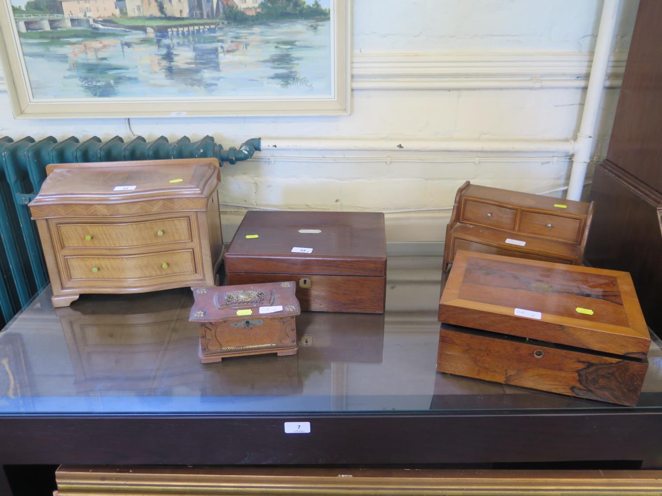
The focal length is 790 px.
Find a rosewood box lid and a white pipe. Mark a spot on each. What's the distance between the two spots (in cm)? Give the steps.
Rosewood box lid: pixel (546, 302), depth: about 116.5 cm
White pipe: pixel (423, 145), depth: about 151.7 cm
Gap in the image plane: about 31.2 cm
Depth gap = 151.7 - 116.5 = 35.2 cm
Distance = sqrt(gap in the image plane^2 + depth gap^2) = sqrt(31.2^2 + 35.2^2) = 47.0 cm
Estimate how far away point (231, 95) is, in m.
1.489
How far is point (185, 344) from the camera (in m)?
1.270
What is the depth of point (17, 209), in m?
1.529
